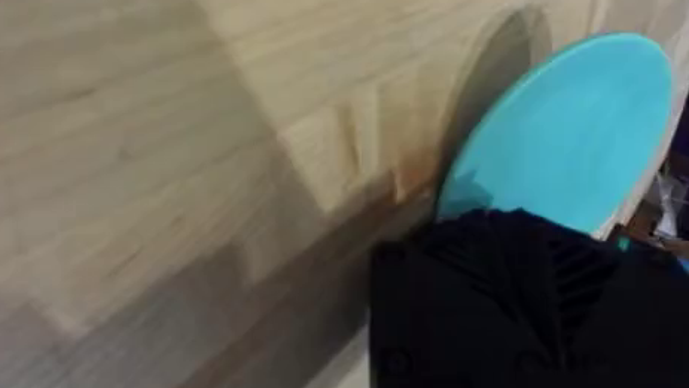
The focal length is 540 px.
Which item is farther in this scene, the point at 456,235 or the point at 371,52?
the point at 456,235

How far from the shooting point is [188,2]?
0.280 ft

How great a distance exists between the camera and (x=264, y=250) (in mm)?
122

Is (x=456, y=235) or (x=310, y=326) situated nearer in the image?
(x=310, y=326)

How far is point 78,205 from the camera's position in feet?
0.272

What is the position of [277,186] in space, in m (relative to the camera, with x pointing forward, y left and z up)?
(0.118, 0.015, 0.002)

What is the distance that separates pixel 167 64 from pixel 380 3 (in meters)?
0.059

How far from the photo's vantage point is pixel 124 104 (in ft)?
0.272

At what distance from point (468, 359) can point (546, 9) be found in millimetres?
152

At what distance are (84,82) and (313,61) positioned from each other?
0.049 m

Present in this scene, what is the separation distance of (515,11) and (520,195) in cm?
6.7

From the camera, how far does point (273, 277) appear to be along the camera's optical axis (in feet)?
0.421

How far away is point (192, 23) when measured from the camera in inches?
3.44

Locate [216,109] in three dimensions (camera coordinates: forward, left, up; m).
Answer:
(0.097, 0.023, 0.015)

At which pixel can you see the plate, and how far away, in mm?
[573, 128], 194 mm

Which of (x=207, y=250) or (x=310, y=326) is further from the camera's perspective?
(x=310, y=326)

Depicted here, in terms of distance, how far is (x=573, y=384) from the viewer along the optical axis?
0.107 metres

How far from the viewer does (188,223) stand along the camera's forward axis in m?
0.102
